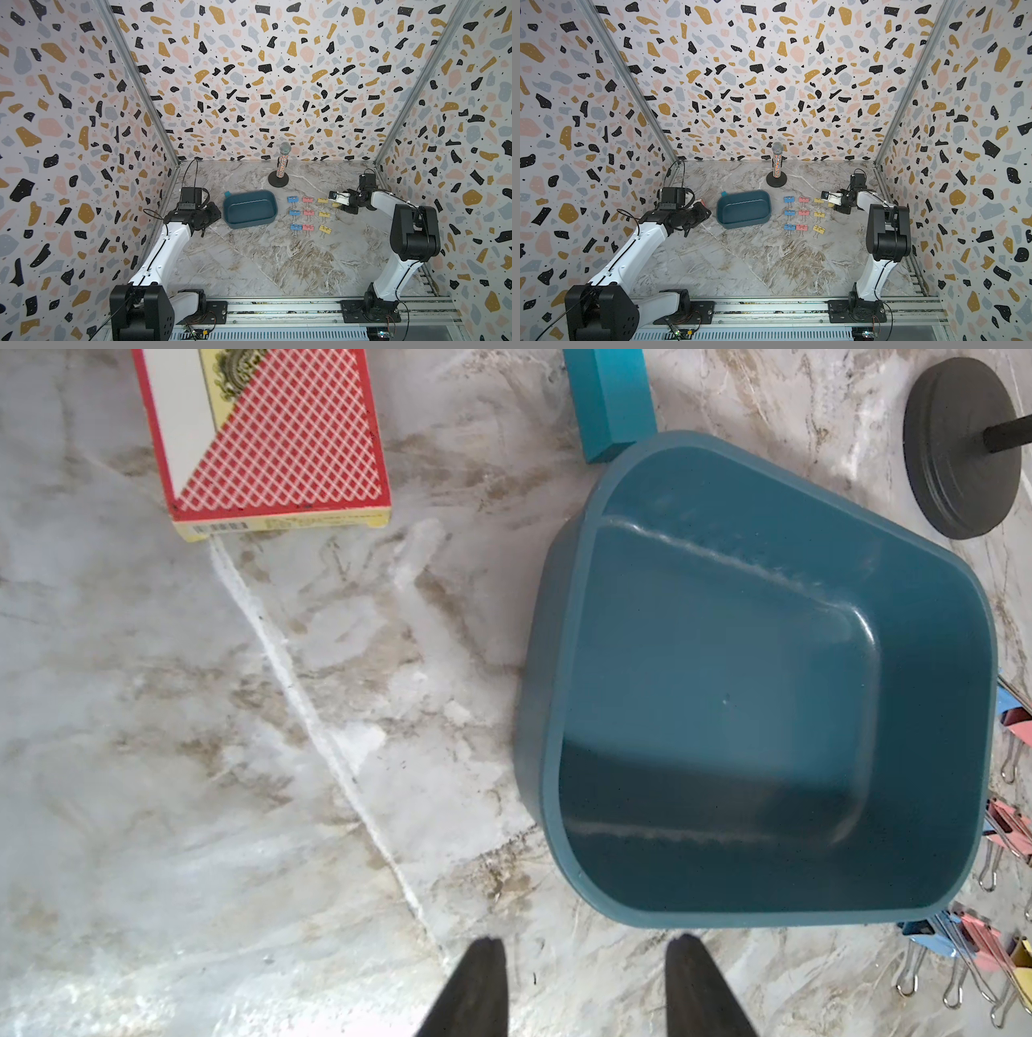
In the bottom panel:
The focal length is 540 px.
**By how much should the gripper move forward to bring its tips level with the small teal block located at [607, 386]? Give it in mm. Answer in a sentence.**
Along where the gripper points, the separation between its tips and the small teal block located at [607, 386] is 186 millimetres.

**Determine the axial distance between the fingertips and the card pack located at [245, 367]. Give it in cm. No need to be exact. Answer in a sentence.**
The fingertips would draw level with the card pack located at [245, 367] after a forward move of 13 centimetres.

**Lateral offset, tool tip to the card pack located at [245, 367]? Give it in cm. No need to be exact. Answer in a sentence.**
Seen from the wrist camera, the card pack located at [245, 367] is offset from the fingertips by 11 centimetres to the left.

